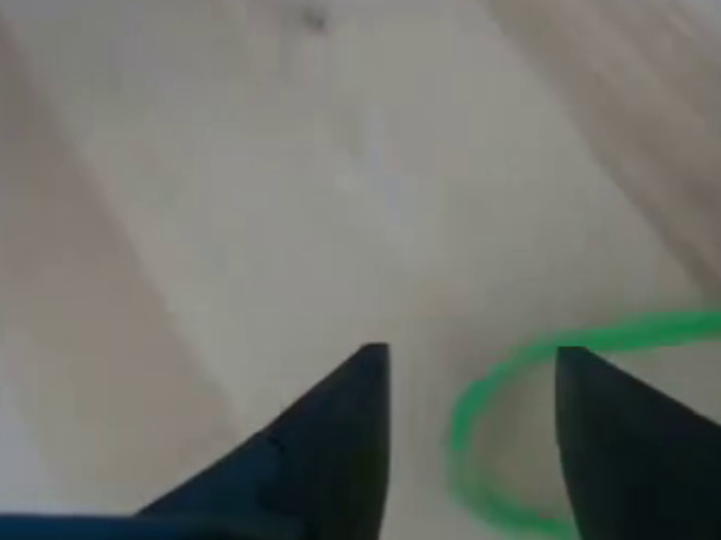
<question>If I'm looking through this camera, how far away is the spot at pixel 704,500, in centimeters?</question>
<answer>6.2 centimeters</answer>
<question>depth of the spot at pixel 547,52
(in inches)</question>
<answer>5.1 inches</answer>
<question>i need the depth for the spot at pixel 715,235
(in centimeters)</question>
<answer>12.0 centimeters</answer>
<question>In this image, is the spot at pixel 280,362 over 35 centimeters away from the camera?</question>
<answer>no</answer>
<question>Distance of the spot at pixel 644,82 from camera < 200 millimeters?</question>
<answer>yes</answer>
